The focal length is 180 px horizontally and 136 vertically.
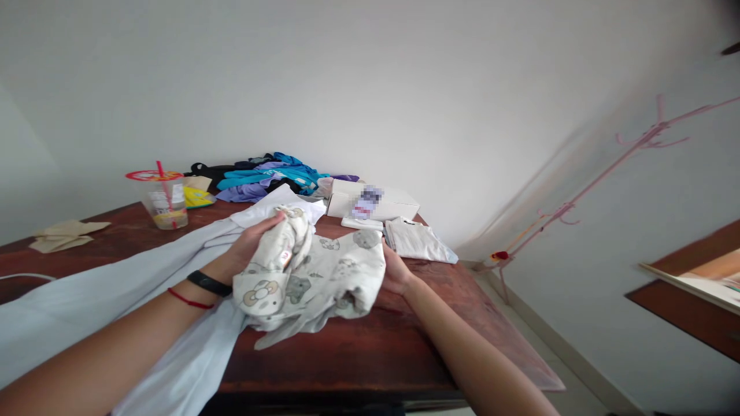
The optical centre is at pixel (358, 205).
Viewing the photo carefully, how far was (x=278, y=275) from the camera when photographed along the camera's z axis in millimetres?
250

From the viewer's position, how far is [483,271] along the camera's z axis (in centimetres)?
143.8

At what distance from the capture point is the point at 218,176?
68.2cm

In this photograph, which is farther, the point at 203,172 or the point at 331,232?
the point at 203,172

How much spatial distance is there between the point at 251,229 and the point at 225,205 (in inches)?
17.32

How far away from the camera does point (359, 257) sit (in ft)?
1.108

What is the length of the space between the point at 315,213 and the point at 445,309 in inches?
16.56

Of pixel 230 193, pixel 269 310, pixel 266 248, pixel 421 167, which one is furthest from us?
pixel 421 167

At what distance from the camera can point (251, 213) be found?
51.5 centimetres

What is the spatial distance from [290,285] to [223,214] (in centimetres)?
42.4

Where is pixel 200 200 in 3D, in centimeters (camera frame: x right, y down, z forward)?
(-50.8, -2.2, 57.3)

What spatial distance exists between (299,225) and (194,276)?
6.58 inches

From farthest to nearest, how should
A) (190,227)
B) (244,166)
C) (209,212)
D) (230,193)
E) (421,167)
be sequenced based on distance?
(421,167)
(244,166)
(230,193)
(209,212)
(190,227)

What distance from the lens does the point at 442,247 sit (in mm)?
520

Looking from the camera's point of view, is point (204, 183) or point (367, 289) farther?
point (204, 183)

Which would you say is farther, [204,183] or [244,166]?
[244,166]

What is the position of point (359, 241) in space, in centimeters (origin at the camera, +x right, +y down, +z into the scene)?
(0.3, 10.2, 38.4)

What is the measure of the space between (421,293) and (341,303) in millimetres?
154

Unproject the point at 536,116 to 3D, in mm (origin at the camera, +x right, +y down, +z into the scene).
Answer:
(1006, -663, 1005)

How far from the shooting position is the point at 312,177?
0.825 metres

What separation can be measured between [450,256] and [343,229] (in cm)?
34.8

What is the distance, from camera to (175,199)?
42.5 centimetres

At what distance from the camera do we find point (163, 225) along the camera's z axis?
0.447 meters
